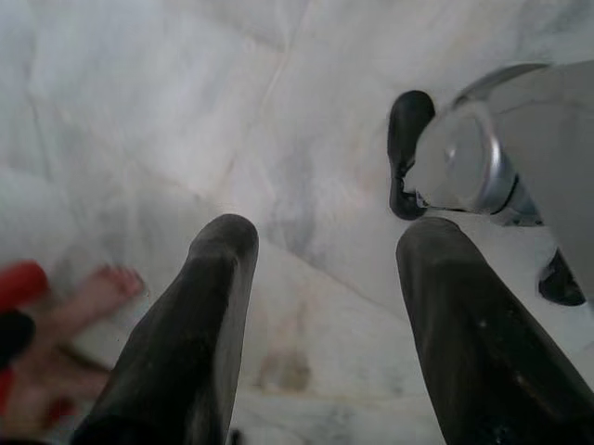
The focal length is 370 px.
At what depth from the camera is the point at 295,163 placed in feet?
1.964

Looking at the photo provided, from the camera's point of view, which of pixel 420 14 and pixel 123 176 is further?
pixel 123 176

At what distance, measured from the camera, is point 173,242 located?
66.0 cm

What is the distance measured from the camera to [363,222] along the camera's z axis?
60.5 centimetres

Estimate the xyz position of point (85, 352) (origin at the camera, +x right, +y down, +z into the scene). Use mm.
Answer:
(-425, 258, 748)

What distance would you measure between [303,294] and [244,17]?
0.454m

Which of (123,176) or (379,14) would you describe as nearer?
(379,14)

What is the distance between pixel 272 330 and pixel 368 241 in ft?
0.771

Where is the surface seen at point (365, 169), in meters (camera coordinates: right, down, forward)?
(0.108, -0.088, 0.585)

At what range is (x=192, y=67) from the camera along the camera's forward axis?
0.591 meters

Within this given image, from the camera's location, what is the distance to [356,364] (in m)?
0.656

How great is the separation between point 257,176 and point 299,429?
1.577ft

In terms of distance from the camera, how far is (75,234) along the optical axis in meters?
0.690

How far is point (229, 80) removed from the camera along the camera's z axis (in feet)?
1.925

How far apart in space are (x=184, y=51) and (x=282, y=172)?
24.7 cm

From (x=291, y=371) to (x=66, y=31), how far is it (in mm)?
695

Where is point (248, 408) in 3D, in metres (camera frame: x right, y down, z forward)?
(-0.092, 0.351, 0.711)

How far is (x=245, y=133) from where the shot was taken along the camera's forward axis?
60.0cm

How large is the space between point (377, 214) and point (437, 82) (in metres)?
0.216

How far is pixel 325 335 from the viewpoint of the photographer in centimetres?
65.2
